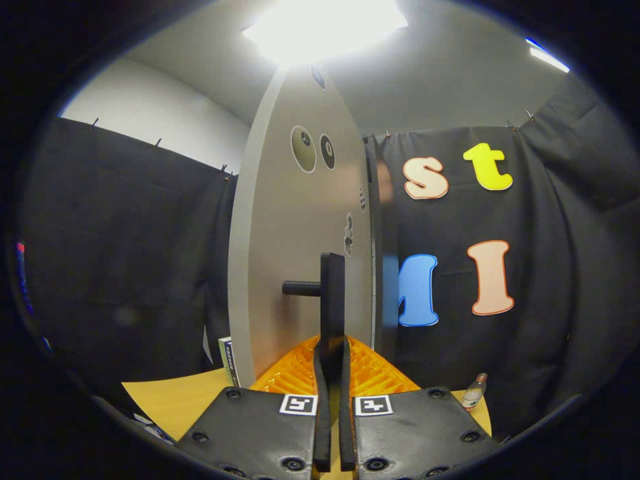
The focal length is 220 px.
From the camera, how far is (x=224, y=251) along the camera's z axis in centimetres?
113.4

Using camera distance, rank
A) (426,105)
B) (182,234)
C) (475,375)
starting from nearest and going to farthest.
(475,375) < (182,234) < (426,105)

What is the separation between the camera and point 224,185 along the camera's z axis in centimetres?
138.6

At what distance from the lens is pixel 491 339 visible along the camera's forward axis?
1.732 ft

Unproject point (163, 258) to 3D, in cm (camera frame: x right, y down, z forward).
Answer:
(-83.1, 9.8, 93.7)

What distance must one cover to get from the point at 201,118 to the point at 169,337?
1989 millimetres

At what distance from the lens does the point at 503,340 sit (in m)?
0.50

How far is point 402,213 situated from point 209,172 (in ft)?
4.18

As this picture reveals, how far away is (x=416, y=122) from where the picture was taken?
57.08 inches

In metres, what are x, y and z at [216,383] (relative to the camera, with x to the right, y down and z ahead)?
(-0.437, 0.645, 0.614)

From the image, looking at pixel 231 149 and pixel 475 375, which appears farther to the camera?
pixel 231 149

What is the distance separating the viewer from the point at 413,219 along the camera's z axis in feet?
2.67

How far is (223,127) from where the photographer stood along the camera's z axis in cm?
175.9

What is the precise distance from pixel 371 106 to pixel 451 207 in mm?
1581

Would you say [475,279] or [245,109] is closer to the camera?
[475,279]

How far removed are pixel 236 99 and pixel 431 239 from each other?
2424mm

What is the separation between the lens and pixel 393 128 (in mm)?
1557
